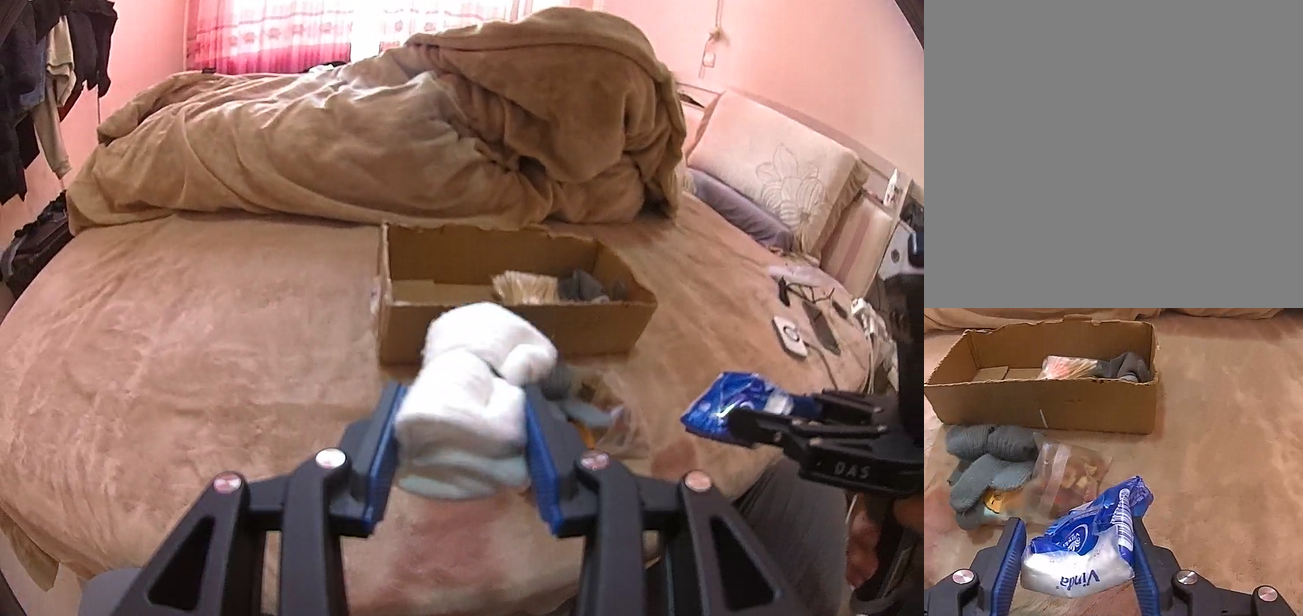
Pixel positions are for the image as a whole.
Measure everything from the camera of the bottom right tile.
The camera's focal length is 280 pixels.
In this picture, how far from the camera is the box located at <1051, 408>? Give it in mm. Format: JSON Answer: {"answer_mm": 258}
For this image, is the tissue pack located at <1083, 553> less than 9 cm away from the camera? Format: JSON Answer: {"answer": false}
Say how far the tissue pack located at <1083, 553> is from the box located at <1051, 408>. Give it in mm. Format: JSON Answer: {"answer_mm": 181}
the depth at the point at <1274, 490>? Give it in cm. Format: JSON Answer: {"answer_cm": 23.0}
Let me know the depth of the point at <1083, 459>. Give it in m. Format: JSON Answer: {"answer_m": 0.238}
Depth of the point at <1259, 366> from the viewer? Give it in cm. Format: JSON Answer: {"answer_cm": 35.4}
